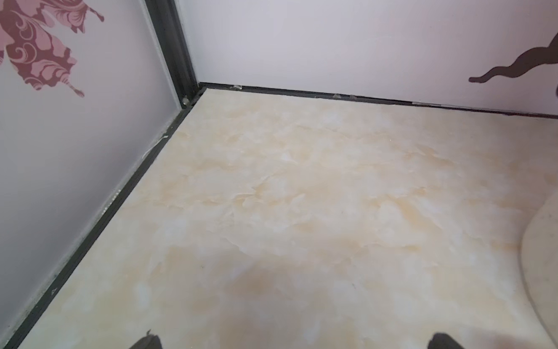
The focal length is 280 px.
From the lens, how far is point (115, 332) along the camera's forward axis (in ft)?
0.760

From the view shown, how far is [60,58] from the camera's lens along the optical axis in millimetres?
316

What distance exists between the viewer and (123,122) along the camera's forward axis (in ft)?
1.324

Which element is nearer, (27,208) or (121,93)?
(27,208)

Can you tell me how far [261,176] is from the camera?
339 mm

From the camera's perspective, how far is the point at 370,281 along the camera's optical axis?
244 millimetres

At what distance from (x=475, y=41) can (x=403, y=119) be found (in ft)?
0.442

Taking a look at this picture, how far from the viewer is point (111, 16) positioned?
37.3cm

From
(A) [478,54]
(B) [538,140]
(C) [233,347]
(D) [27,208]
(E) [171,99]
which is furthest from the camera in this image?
(E) [171,99]

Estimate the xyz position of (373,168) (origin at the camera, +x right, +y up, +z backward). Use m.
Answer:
(0.115, 0.006, -0.336)

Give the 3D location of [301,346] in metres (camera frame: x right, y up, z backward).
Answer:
(0.018, -0.126, -0.213)

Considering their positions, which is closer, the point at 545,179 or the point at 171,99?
the point at 545,179

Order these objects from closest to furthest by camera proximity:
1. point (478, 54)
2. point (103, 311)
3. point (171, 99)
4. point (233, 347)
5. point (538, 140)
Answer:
1. point (233, 347)
2. point (103, 311)
3. point (538, 140)
4. point (478, 54)
5. point (171, 99)

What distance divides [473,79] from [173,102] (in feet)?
1.574

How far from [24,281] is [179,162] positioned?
19.1cm

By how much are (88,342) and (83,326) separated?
0.016 m

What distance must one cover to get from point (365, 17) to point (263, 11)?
0.477ft

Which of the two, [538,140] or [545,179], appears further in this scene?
[538,140]

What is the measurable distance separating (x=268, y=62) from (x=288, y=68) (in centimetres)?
3.3

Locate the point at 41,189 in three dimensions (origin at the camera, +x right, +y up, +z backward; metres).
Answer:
(-0.247, -0.016, -0.306)

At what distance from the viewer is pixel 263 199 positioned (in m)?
0.315

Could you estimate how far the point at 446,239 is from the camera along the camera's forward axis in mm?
266

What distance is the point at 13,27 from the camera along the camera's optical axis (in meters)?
0.273
